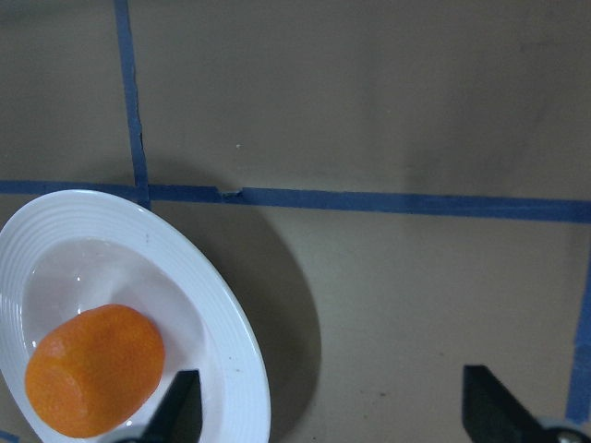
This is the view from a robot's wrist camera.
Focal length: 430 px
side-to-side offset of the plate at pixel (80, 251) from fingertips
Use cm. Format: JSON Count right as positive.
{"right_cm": -14.9}
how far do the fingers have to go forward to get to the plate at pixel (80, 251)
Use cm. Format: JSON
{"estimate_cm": 11.5}
